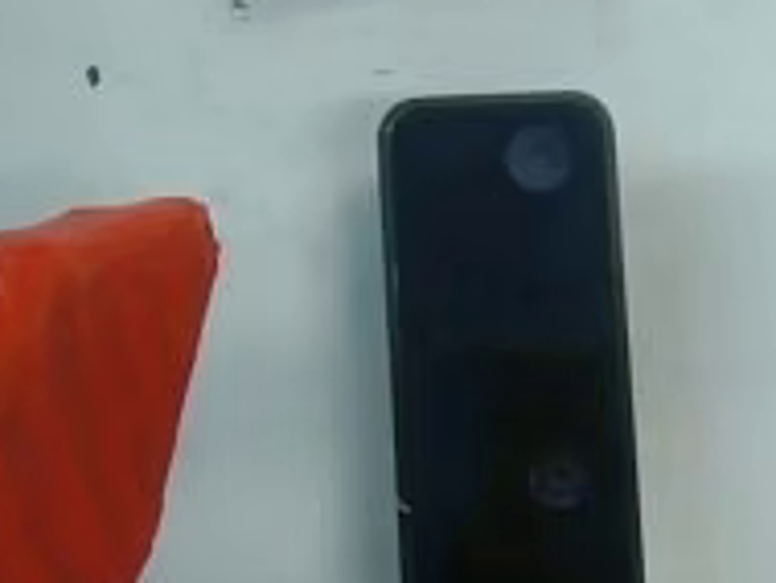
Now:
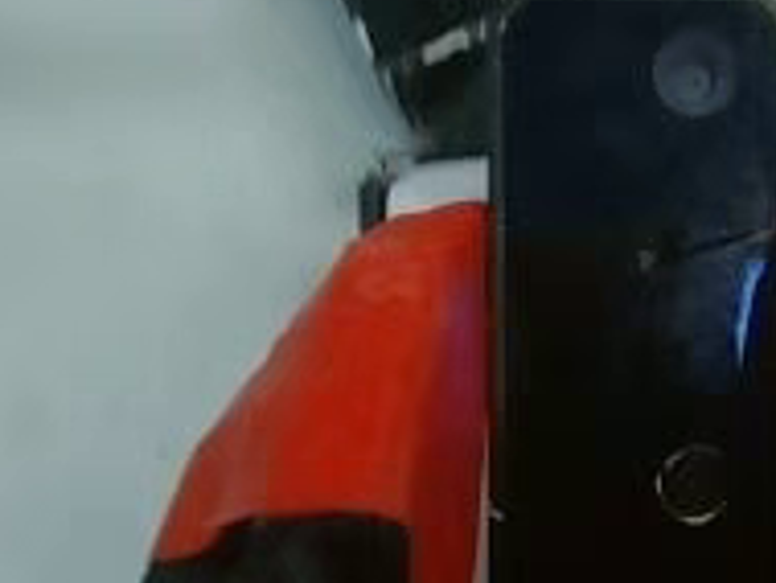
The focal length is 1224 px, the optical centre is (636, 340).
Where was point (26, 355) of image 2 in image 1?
out of view
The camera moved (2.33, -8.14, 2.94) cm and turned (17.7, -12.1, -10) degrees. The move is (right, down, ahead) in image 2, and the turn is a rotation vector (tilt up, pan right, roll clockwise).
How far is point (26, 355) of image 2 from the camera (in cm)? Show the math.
In image 1: out of view, so can't triangulate
Depth by eye ≈ 17.1 cm
